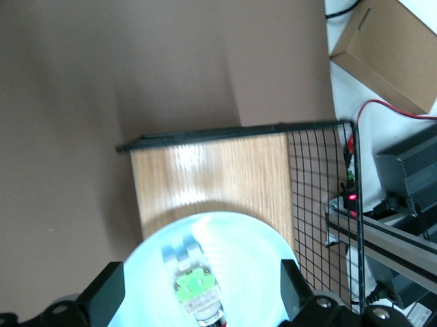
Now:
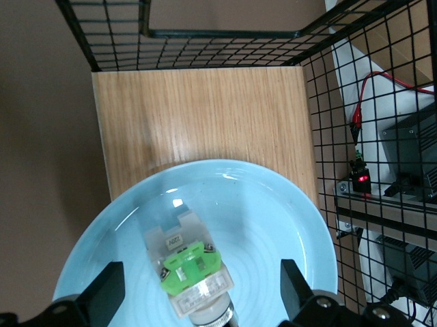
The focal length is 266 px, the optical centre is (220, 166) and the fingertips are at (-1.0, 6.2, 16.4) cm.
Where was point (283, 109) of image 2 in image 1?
[268, 167]
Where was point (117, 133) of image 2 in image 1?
[147, 191]
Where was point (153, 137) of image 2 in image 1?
[172, 192]
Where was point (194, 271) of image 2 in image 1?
[196, 287]
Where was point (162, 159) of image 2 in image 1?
[178, 207]
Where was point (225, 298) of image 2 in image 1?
[216, 305]
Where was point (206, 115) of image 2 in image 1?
[210, 175]
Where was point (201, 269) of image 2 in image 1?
[201, 286]
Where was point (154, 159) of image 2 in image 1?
[172, 207]
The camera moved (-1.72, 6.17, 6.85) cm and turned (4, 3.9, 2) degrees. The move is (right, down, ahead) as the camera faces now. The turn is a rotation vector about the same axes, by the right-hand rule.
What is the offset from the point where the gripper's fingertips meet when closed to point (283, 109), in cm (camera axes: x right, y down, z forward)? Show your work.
Match in image 1: (268, 167)
Lens distortion: small
With the camera's turn undone = (268, 167) rotated by (-4, -3.9, -2) degrees = (250, 184)
Parallax in y = 184 - 109 = 75 px
Pixels from centre = 184 - 166 = 18 px
Depth = (focal length * move down - pixels from centre * move ahead) / parallax = (266 * 6.17 - 18 * 6.85) / 75 = (1641.22 - 123.3) / 75 = 1517.92 / 75 = 20.2 cm
Right of the camera = (x - centre x) * depth / focal length = (283 - 220) * 20.2 / 266 = 4.8 cm
Down from the camera = (y - centre y) * depth / focal length = (109 - 166) * 20.2 / 266 = -4.3 cm
From the fingertips = (right, down, depth) - fingertips = (4.8, -4.3, 20.2) - (-1.0, 6.2, 16.4) = (5.8, -10.5, 3.8) cm
Between the fingers? no
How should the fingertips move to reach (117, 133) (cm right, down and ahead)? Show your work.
Match in image 1: (147, 191)
Lens distortion: small
With the camera's turn undone = (147, 191) rotated by (-4, -3.9, -2) degrees = (128, 214)
Parallax in y = 214 - 133 = 81 px
Pixels from centre = 214 - 166 = 48 px
Depth = (focal length * move down - pixels from centre * move ahead) / parallax = (266 * 6.17 - 48 * 6.85) / 81 = (1641.22 - 328.8) / 81 = 1312.42 / 81 = 16.2 cm
Right of the camera = (x - centre x) * depth / focal length = (117 - 220) * 16.2 / 266 = -6.3 cm
Down from the camera = (y - centre y) * depth / focal length = (133 - 166) * 16.2 / 266 = -2.0 cm
From the fingertips = (right, down, depth) - fingertips = (-6.3, -2.0, 16.2) - (-1.0, 6.2, 16.4) = (-5.3, -8.2, -0.2) cm
Between the fingers? no
